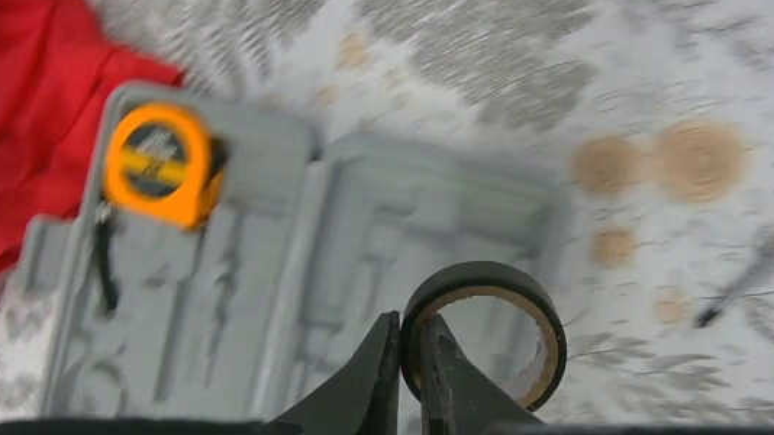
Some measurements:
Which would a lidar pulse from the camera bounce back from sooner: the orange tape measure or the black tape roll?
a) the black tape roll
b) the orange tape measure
a
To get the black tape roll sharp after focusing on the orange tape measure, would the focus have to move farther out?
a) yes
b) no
b
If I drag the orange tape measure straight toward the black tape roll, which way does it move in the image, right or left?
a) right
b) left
a
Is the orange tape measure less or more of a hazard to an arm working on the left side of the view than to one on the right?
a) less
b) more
b
